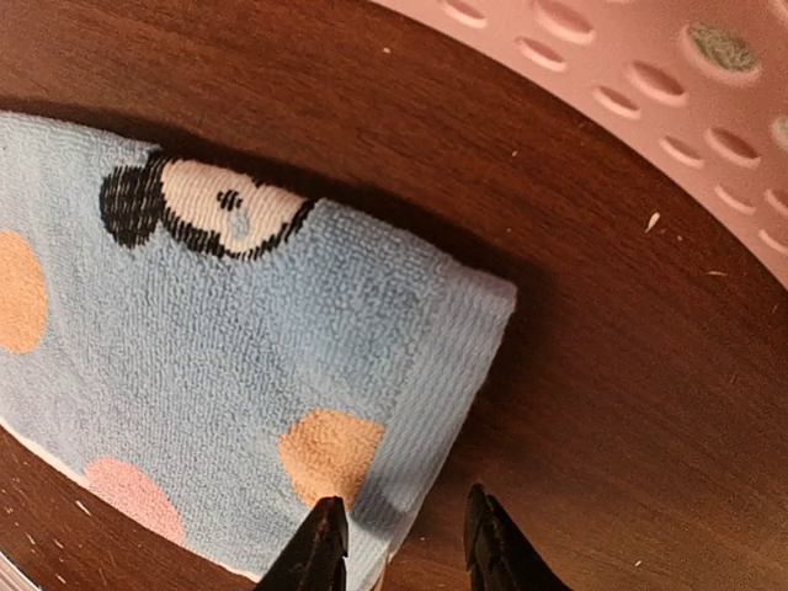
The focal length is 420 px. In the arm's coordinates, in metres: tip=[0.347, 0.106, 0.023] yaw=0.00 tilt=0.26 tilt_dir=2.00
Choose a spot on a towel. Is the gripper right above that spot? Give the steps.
Towel: at (234, 350)
Going straight down, the gripper lands at: (408, 506)
Gap right in the image ≈ -0.040 m
Gap up in the image ≈ 0.041 m
Image right, in the arm's axes = (cos(yaw), sin(yaw)) = (cos(0.00), sin(0.00)) = (1.000, 0.000)
Image up, in the arm's axes = (-sin(yaw), cos(yaw)) = (0.000, 1.000)
Move = gap right · image right + gap up · image up = -0.040 · (1.000, 0.000) + 0.041 · (0.000, 1.000) = (-0.040, 0.041) m
Goal = tip + move = (0.347, 0.106) + (-0.040, 0.041) = (0.307, 0.147) m
Length of the move = √((-0.040)² + 0.041²) = 0.057 m
Lined up (within 0.02 m)? 0.057 ≥ 0.02, so no
